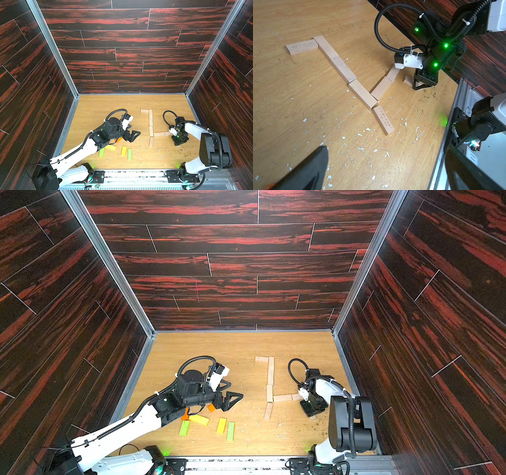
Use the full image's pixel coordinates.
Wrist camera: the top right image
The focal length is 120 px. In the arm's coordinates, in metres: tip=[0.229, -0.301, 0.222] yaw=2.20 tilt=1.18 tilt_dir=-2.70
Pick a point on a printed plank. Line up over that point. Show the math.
Printed plank: pixel (383, 120)
Spot straight below the gripper: (342, 173)
Error right in the picture: about 0.084 m
Error up in the picture: about 0.112 m
Picture right, in the arm's axes = (cos(yaw), sin(yaw)) = (cos(2.20), sin(2.20)) = (-0.589, 0.808)
Picture up, in the arm's axes = (-sin(yaw), cos(yaw)) = (-0.808, -0.589)
Move = error right * picture right + error up * picture up = 0.084 * (-0.589, 0.808) + 0.112 * (-0.808, -0.589) = (-0.140, 0.002) m
New position = tip + move = (0.229, -0.301) + (-0.140, 0.002) = (0.089, -0.299) m
Distance to move = sqrt((-0.140)^2 + 0.002^2) = 0.140 m
Lined up before moving (within 0.02 m)? 0.140 >= 0.02, so no
